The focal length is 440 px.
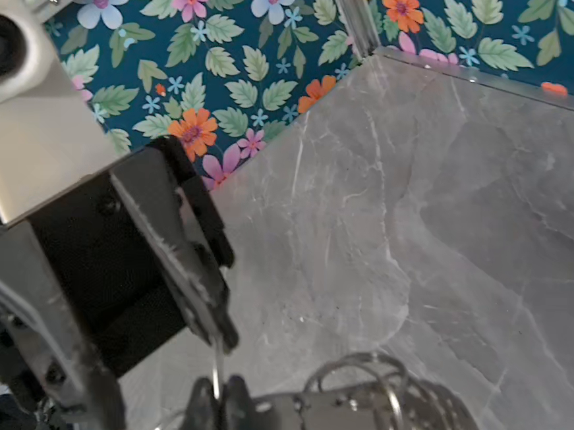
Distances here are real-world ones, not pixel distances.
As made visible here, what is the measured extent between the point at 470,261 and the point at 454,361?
0.343ft

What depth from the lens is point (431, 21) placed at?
0.72 meters

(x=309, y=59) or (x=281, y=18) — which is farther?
(x=309, y=59)

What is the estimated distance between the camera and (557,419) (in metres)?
0.41

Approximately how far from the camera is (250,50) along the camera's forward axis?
0.78m

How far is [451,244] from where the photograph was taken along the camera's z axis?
53.8 cm

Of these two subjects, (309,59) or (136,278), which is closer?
(136,278)

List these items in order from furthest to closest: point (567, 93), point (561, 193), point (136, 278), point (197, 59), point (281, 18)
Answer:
point (281, 18) → point (197, 59) → point (567, 93) → point (561, 193) → point (136, 278)

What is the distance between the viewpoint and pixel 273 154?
0.77 m

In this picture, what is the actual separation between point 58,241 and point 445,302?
0.43 meters

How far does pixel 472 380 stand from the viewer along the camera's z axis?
17.77 inches

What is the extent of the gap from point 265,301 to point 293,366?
0.09 meters

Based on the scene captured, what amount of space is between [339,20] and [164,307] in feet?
2.58

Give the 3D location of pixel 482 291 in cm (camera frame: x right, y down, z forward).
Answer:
(18.9, 6.6, 49.6)

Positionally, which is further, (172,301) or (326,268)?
(326,268)

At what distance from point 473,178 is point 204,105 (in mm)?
444

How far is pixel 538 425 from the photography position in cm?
41.6

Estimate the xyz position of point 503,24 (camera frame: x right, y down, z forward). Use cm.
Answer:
(28.6, -24.4, 62.0)

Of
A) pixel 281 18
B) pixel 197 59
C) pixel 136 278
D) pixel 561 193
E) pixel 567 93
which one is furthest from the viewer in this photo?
pixel 281 18

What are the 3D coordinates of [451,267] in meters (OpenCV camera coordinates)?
(0.170, 0.047, 0.524)

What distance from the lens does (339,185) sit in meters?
0.66

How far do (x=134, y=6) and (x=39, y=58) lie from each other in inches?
22.85

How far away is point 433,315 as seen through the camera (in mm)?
500
